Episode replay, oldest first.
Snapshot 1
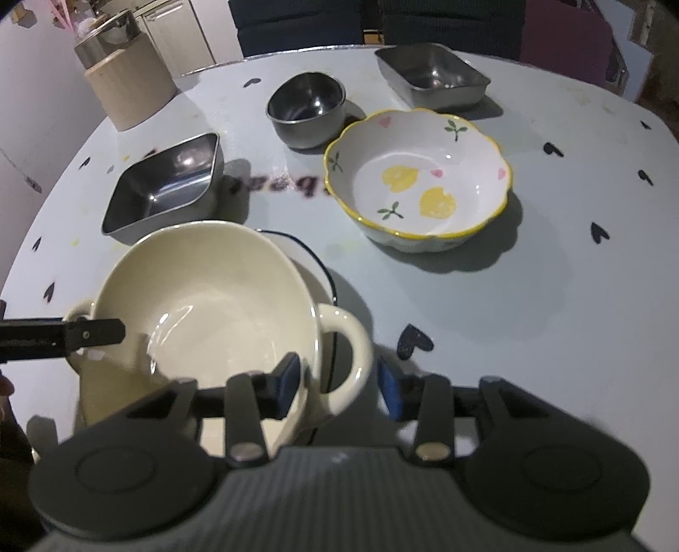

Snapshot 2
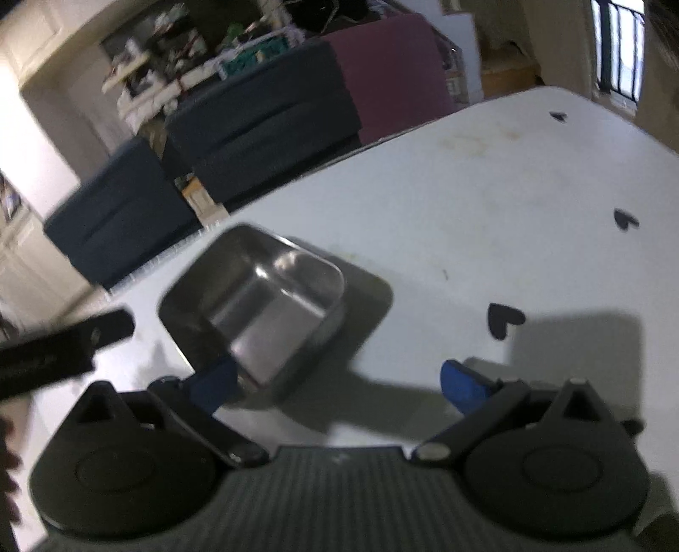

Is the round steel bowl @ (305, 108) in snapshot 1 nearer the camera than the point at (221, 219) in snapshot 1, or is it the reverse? point at (221, 219) in snapshot 1
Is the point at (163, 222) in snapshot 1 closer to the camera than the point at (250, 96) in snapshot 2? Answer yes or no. yes
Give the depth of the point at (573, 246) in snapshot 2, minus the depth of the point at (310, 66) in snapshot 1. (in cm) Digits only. -22.4
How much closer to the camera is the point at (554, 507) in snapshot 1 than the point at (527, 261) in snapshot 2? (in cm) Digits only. 16.7
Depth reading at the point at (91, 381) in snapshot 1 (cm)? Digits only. 15.5
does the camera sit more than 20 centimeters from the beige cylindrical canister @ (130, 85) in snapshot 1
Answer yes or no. yes
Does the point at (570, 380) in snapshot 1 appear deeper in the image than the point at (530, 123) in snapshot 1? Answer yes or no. no
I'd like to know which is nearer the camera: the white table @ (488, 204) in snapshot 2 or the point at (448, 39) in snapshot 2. white table @ (488, 204) in snapshot 2
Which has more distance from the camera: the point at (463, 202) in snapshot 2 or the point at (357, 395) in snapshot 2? point at (463, 202) in snapshot 2
